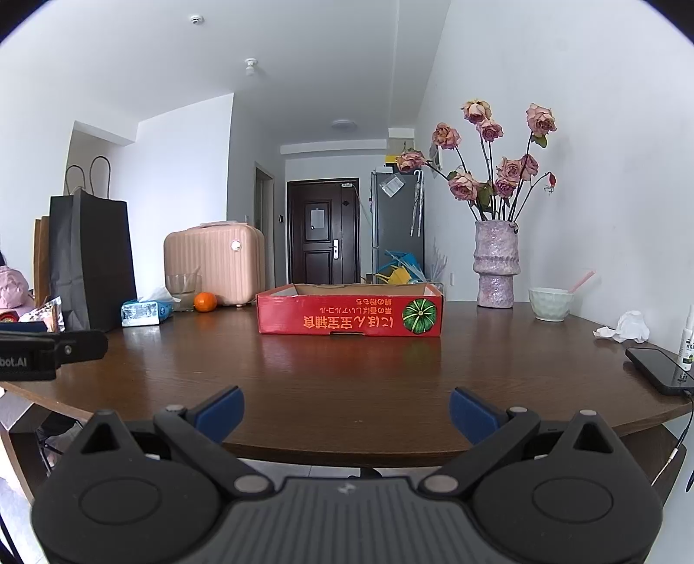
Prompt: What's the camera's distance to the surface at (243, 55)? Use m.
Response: 2.0

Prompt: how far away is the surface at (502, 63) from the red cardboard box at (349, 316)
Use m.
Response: 1.2

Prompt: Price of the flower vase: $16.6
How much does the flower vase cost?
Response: $16.6

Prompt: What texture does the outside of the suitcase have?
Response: Ridged, with vertical grooves

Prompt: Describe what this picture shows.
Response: A dark wooden table in a white-walled room holds a red cardboard box, a vase of pink flowers, a bowl, a phone and other items, with part of a black gripper in the foreground.

